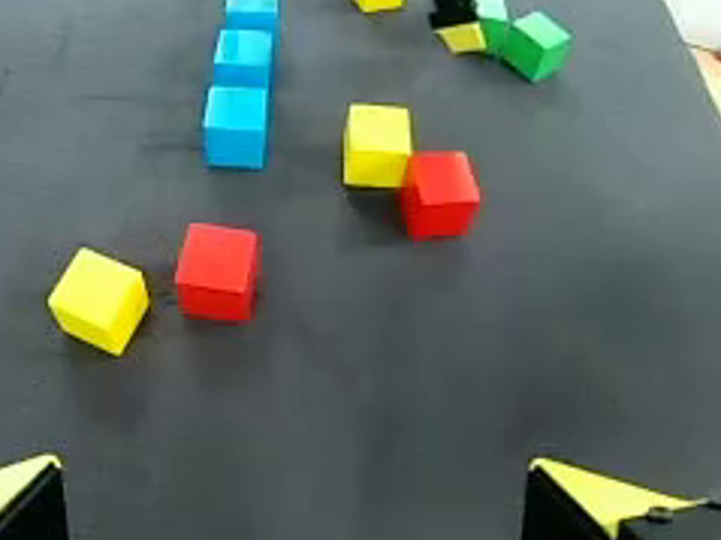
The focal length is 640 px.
**Question:** Suppose a robot labels objects in order along a horizontal pass, and the yellow cube near (98, 300) gets an earlier label than the blue cube near (239, 110). Did it start at the left or right?
**Answer:** left

**Question:** Compared with the right side of the image, does the left side show more or less of the red cube near (218, 260)?
**Answer:** more

**Question:** After a vertical flip of this frame, where would the blue cube near (239, 110) appear: right or left?
**Answer:** left

**Question:** When the red cube near (218, 260) and the small green cube near (541, 43) are slid together sideways, which edge of the red cube near (218, 260) makes contact, left or right?
**Answer:** right

**Question:** Sweeping your eyes across this photo in one direction, from which side, right or left, should you start so that the yellow cube near (98, 300) is seen before the small green cube near (541, 43)?
**Answer:** left

